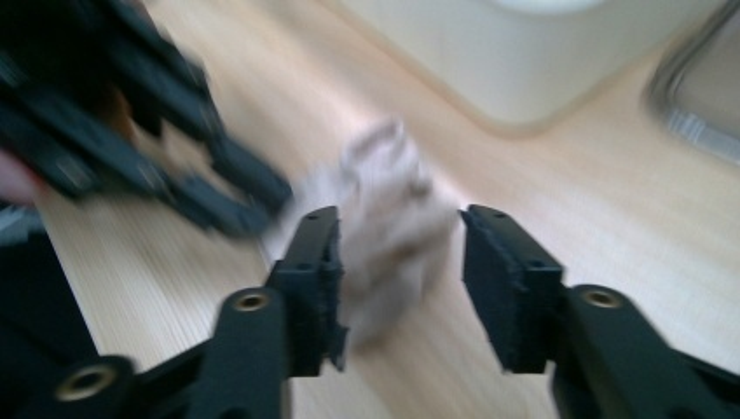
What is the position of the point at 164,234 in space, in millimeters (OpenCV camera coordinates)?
(-103, 13, 190)

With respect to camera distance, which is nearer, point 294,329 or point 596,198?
point 294,329

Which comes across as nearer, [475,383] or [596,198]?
[475,383]

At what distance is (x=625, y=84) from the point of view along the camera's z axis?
197 mm

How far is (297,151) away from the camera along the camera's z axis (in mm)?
206

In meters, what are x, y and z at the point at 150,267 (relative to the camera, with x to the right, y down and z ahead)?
(-0.105, 0.028, 0.182)

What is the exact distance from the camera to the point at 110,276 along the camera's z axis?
18.2 centimetres

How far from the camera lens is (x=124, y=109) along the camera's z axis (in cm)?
18.6

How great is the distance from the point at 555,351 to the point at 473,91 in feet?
0.54

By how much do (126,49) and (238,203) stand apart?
0.09 meters

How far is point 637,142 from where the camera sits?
0.18 meters

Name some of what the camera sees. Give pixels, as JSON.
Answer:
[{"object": "sock", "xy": [390, 217]}]

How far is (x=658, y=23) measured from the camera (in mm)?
189

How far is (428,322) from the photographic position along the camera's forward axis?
151mm

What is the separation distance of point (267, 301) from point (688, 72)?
0.24 m

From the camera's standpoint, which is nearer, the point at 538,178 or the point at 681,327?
the point at 681,327

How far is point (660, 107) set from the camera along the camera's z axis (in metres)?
0.19

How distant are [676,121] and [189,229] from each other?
24.4 centimetres
